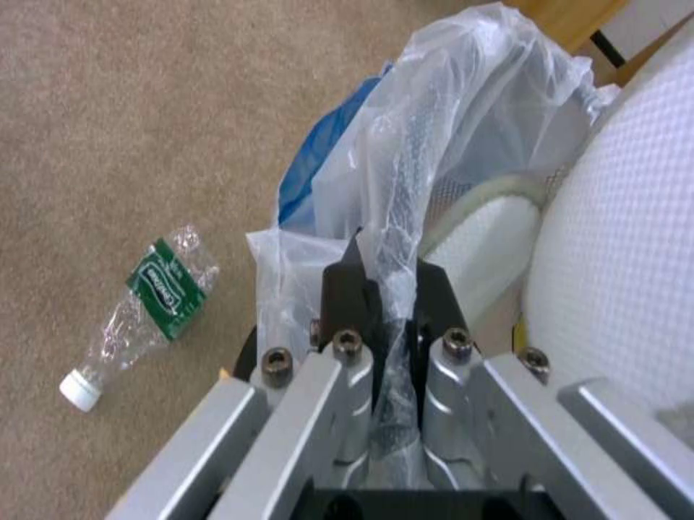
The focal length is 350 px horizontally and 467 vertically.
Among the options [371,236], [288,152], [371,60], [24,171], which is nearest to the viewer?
[371,236]

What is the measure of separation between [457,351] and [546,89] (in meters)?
0.114

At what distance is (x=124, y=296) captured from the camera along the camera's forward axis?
13.12 inches

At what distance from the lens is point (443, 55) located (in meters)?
0.126

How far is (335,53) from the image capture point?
2.010 feet

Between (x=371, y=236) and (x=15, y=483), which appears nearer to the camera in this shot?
(x=371, y=236)

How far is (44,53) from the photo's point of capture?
0.379 m

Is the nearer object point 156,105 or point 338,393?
point 338,393

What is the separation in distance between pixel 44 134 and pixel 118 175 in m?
0.071

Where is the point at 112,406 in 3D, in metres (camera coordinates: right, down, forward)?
(-0.230, 0.103, 0.337)

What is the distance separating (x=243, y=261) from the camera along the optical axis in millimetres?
439

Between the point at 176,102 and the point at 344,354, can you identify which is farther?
the point at 176,102

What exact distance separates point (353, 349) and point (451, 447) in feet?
0.121

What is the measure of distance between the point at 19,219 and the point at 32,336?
0.286 feet

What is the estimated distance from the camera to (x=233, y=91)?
490 mm

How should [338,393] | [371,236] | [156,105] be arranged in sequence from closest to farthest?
[338,393], [371,236], [156,105]

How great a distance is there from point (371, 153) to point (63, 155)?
0.393m

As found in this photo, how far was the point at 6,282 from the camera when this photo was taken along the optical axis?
0.319 metres

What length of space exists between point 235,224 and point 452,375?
0.395 meters

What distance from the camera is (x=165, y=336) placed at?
0.348 m

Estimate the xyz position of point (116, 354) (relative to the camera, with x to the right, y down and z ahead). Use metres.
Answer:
(-0.225, 0.065, 0.335)

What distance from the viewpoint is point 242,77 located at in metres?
0.502

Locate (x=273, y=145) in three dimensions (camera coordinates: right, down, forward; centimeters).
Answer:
(-10.8, -12.8, 50.2)
